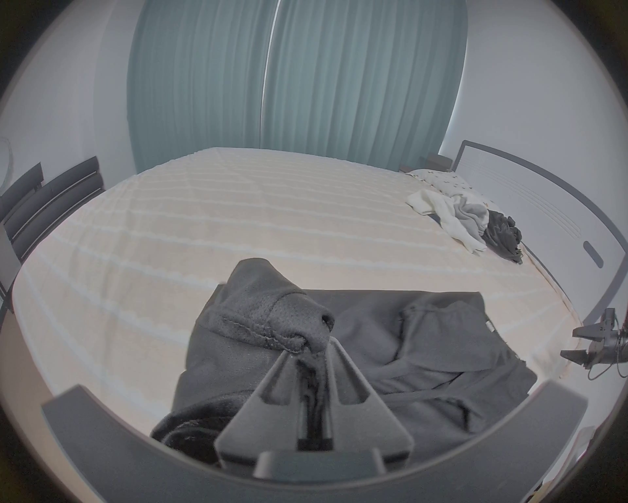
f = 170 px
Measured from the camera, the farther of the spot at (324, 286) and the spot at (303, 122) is the spot at (303, 122).
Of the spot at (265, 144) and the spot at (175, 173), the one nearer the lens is the spot at (175, 173).
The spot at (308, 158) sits 953 millimetres from the camera.
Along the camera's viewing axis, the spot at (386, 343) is 149 millimetres out.
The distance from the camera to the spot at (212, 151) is 907 millimetres.
